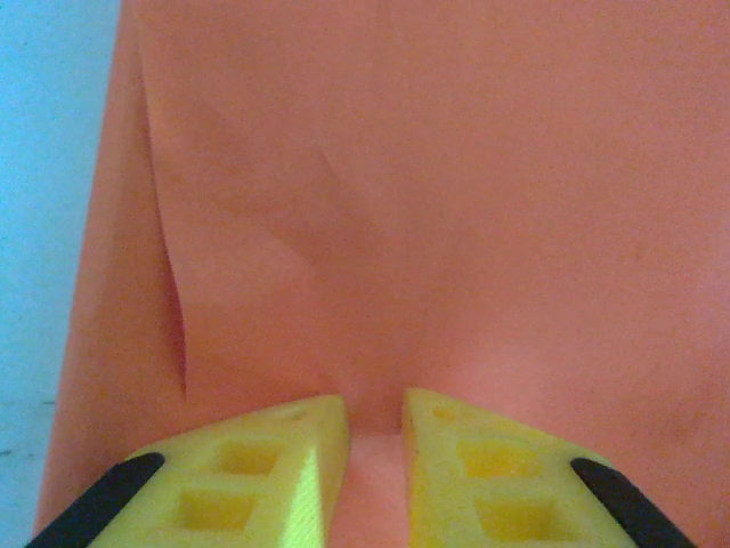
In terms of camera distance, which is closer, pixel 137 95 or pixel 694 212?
pixel 137 95

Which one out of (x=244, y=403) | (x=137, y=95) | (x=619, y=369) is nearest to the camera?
(x=137, y=95)

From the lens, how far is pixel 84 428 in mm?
65

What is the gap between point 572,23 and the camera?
8.2 centimetres

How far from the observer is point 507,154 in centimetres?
8.2

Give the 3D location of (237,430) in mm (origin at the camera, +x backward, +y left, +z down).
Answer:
(-71, 20, 26)

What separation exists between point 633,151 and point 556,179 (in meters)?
0.02

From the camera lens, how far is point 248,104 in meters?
0.06

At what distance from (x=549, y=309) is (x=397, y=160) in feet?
0.16

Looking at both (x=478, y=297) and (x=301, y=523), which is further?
(x=478, y=297)

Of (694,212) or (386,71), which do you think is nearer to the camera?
(386,71)

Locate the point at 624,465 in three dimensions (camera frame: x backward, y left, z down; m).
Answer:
(-0.105, -0.062, 0.046)

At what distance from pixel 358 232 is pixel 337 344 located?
20mm

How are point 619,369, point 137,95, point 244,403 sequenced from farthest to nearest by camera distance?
point 619,369 > point 244,403 > point 137,95

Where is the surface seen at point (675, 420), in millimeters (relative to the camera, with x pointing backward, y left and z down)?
(-105, -74, 35)

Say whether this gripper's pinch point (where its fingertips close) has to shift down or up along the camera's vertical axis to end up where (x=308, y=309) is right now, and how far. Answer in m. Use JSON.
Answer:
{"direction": "up", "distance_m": 0.023}

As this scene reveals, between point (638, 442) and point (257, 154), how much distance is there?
10.6 cm

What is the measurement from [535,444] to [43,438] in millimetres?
73

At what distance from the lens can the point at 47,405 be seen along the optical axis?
6.3 cm

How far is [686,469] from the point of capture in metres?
0.11

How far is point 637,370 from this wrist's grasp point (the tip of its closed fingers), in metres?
0.06

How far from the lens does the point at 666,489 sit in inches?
4.25

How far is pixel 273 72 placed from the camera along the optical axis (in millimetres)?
61

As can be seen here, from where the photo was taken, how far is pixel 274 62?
0.06 meters

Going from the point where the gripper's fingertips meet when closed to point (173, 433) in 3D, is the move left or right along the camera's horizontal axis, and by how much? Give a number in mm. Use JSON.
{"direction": "left", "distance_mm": 33}

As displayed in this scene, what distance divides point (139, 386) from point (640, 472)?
0.11 meters

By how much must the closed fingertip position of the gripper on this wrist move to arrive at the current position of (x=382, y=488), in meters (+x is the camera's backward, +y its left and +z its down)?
(-0.001, -0.003, 0.017)
